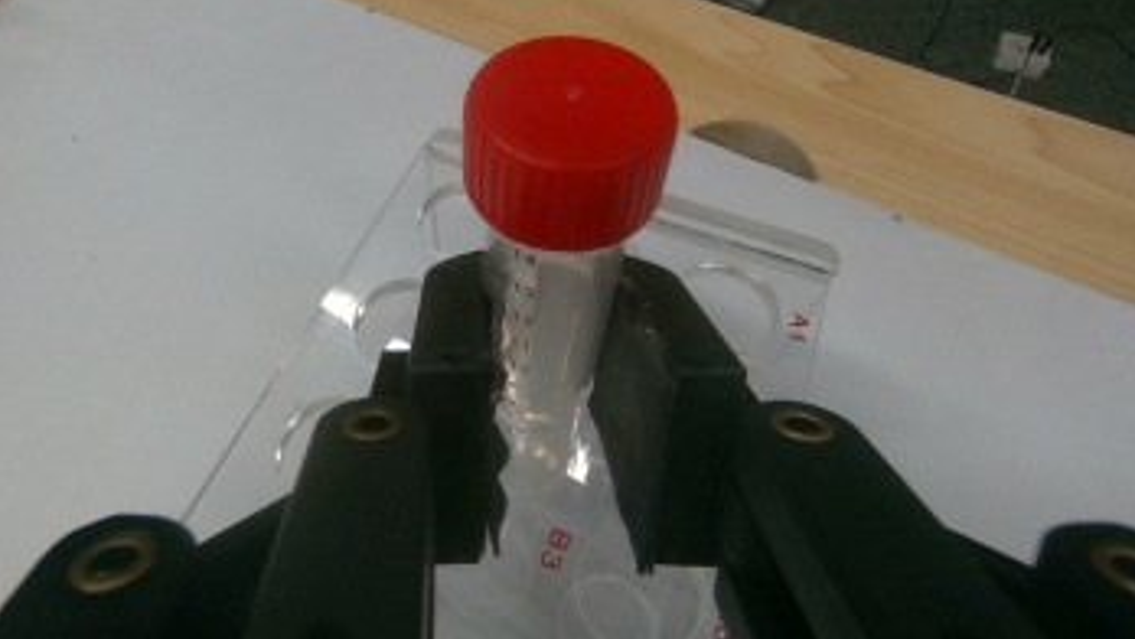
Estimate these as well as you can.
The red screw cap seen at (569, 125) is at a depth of 5 cm.
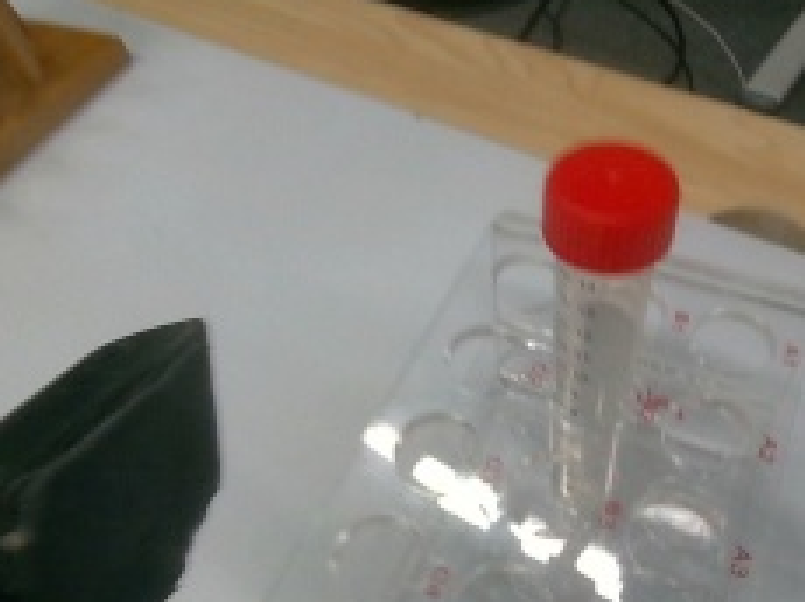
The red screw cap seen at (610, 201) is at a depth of 11 cm.
